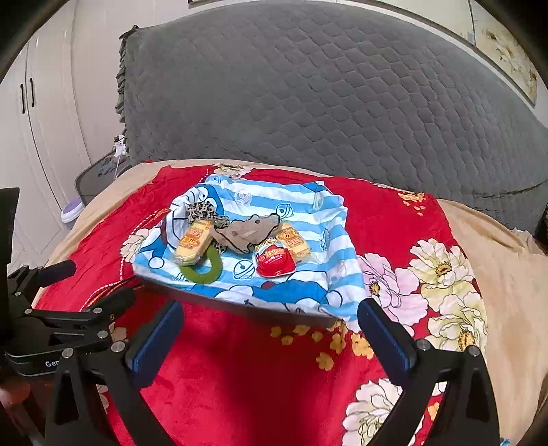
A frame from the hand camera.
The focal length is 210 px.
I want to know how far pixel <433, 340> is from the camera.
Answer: 19.5 cm
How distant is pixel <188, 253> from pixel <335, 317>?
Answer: 20.7 cm
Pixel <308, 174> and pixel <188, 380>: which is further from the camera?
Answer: pixel <308, 174>
